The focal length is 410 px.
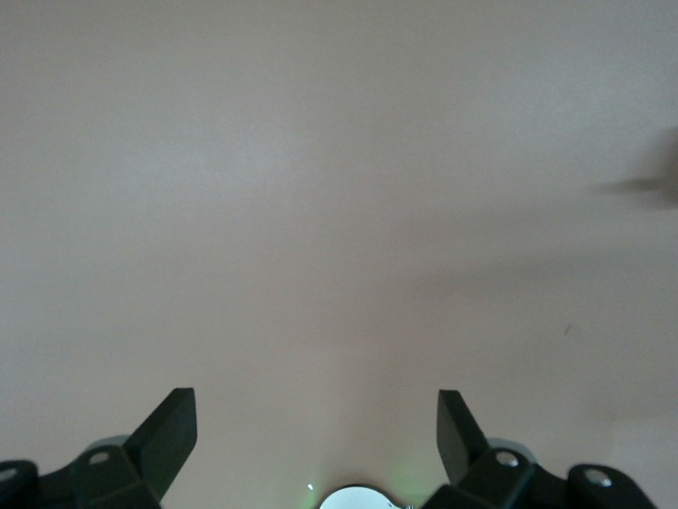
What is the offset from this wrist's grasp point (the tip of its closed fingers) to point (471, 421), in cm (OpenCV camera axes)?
(5.1, -1.2, -3.7)

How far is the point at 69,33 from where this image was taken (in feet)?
1.99

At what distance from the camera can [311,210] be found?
0.64m

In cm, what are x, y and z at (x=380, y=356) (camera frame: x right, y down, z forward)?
(6.4, 16.2, 68.2)

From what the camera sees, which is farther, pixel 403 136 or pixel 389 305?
pixel 389 305

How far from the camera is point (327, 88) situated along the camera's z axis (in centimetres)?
60.7

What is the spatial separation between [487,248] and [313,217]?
27.8cm

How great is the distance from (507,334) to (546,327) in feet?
0.20

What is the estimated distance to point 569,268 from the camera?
2.106 ft

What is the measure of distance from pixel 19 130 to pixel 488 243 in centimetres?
75.3

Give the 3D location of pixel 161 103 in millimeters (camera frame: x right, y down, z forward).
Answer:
(-275, -236, 620)

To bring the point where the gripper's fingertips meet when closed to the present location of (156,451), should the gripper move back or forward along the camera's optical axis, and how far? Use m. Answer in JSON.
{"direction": "back", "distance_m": 0.043}

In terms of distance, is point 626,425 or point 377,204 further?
point 626,425

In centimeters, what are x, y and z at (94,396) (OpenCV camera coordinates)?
(-43.6, 24.1, 71.7)

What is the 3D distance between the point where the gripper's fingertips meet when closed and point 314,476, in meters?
0.65

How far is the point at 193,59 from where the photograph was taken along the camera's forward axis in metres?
0.61

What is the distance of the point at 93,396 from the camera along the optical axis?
0.72 metres

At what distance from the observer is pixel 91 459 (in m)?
0.10

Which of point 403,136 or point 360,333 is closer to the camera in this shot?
point 403,136

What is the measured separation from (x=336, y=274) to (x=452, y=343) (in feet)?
0.73

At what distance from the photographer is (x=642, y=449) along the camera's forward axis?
2.277ft

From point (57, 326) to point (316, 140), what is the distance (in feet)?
1.77

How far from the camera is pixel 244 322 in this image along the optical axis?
0.68 meters

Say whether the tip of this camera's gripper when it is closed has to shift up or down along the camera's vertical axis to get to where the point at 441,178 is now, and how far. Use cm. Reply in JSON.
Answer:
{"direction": "up", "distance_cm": 18.4}

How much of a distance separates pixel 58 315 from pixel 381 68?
2.176 ft
